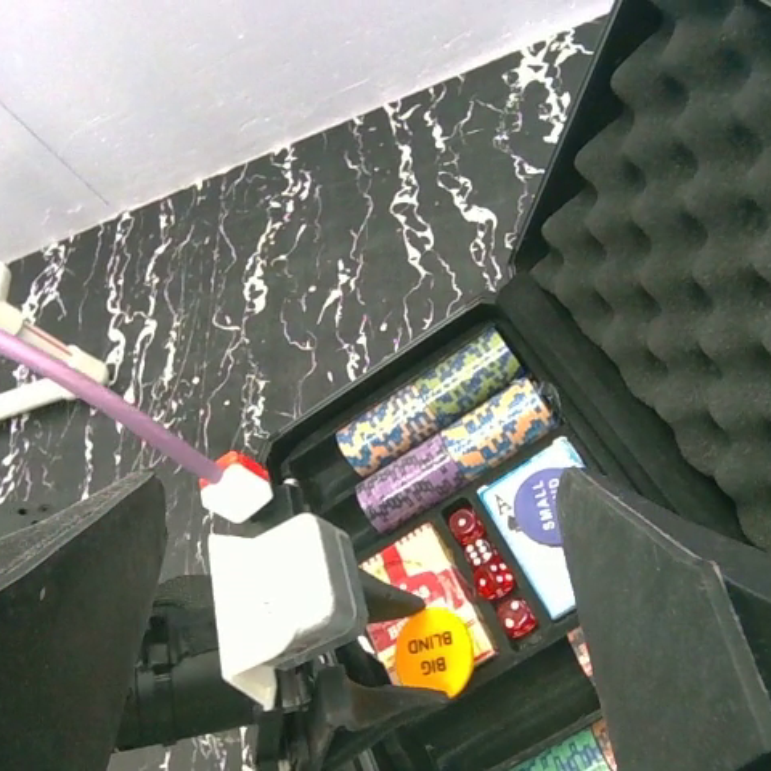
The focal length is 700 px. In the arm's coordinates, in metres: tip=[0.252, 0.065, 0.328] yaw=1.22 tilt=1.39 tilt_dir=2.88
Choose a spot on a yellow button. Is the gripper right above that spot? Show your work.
Yellow button: pixel (434, 649)
Spot straight below the gripper: (599, 657)
Gap right in the image ~ -0.074 m
Gap up in the image ~ 0.001 m
Image right, in the arm's axes = (cos(yaw), sin(yaw)) = (cos(1.22), sin(1.22)) = (0.344, 0.939)
Image up, in the arm's axes = (-sin(yaw), cos(yaw)) = (-0.939, 0.344)
Move = gap right * image right + gap up * image up = -0.074 * (0.344, 0.939) + 0.001 * (-0.939, 0.344) = (-0.026, -0.069) m
Goal = tip + move = (0.252, 0.065) + (-0.026, -0.069) = (0.226, -0.004) m
Length of the move = sqrt((-0.026)**2 + (-0.069)**2) = 0.074 m
Lined up (within 0.02 m)? 0.074 >= 0.02, so no
